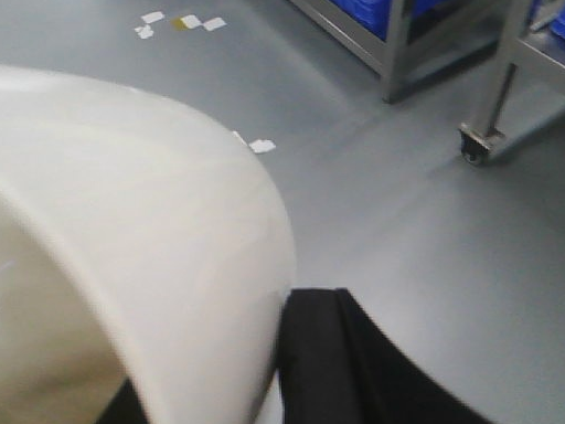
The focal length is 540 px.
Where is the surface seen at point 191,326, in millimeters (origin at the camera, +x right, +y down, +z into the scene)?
(-15, 19, 91)

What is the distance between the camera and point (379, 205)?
129.4cm

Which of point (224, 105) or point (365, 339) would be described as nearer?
point (365, 339)

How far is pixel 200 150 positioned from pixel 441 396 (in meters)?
0.068

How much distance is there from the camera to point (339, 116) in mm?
1465

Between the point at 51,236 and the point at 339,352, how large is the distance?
5.3 centimetres

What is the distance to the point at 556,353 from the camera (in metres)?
1.083

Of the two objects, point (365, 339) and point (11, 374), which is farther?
point (11, 374)

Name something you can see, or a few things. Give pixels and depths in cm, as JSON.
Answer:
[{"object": "white bin", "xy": [105, 210], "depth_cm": 8.8}]

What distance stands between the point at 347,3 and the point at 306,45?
249mm

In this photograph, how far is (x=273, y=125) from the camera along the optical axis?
4.793ft

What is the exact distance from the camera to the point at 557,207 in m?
1.265

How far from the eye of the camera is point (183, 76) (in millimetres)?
1592

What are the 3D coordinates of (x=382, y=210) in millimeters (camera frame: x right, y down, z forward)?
(231, -4, 1285)

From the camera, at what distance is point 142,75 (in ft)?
5.272

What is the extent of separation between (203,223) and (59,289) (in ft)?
0.291

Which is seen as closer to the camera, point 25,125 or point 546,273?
point 25,125

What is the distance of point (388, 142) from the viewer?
55.20 inches
